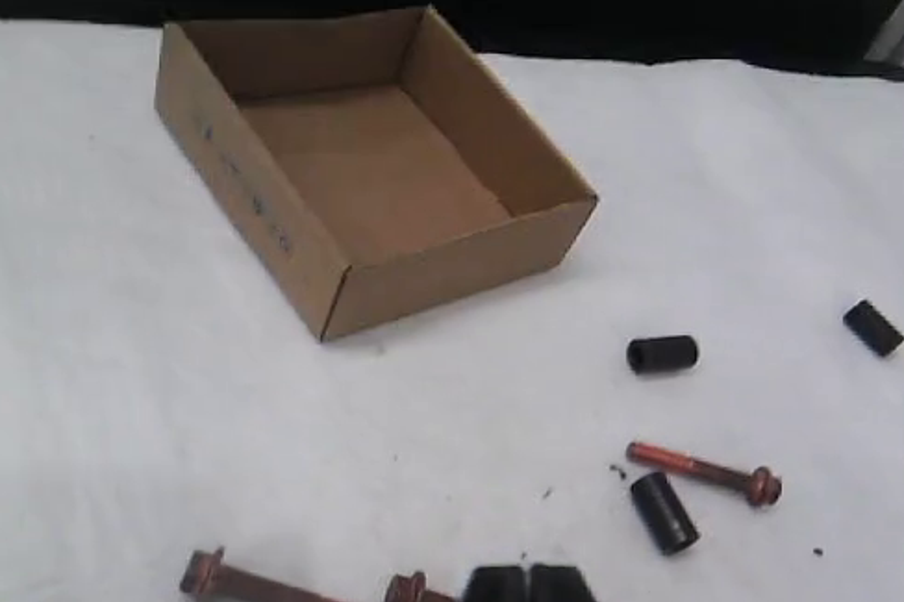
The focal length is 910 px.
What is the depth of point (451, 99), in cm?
48.9
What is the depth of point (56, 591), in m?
0.288
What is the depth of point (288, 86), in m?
0.463
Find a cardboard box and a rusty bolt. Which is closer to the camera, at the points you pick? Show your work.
Cardboard box: at (365, 154), depth ≈ 47.0 cm
Rusty bolt: at (408, 595), depth ≈ 31.9 cm
Compare the depths: 31.9 < 47.0
Closer: rusty bolt
